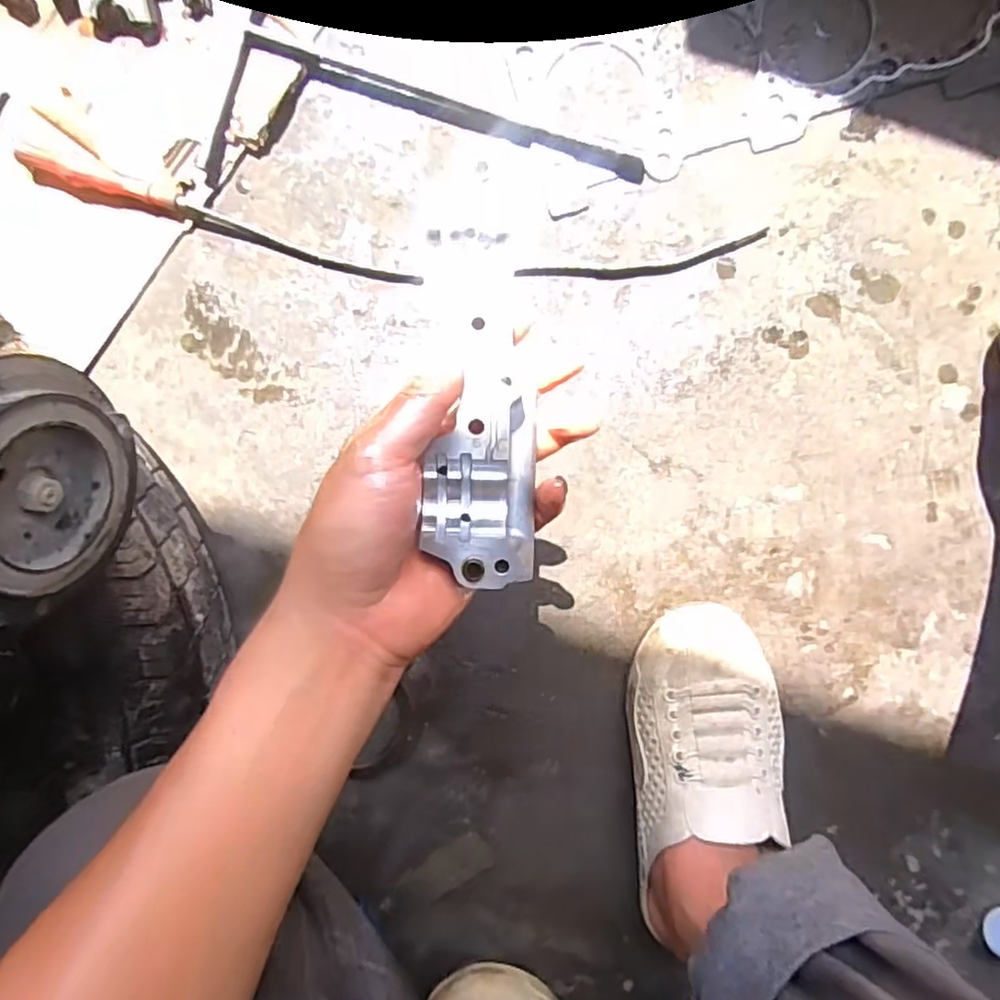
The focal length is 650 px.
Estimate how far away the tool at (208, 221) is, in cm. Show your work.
Edge pixels: (15, 159), (421, 285)
Physical span parallel to the image plane ≈ 30.1 cm
Span in pixels = sqrt((421 - 15)^2 + (285 - 159)^2) = 425 px
Distance from the camera = focal length * physical span / span in pixels = 650 * 30.1 / 425 = 46.0 cm
